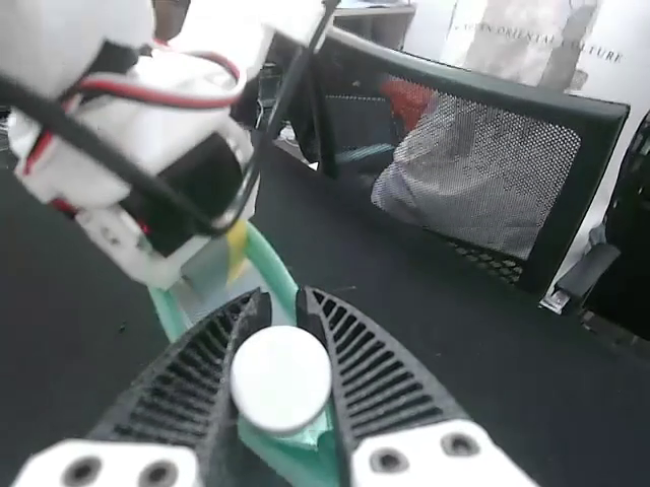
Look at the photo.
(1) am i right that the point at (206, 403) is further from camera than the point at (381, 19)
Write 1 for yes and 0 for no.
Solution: 0
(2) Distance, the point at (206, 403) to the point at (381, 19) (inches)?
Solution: 85.9
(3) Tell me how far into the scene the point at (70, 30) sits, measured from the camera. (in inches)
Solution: 3.6
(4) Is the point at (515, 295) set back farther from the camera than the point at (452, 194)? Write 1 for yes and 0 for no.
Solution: 0
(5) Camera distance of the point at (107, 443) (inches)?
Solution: 3.0
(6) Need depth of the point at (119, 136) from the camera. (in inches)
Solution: 4.3
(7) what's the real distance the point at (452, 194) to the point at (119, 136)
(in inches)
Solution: 22.5
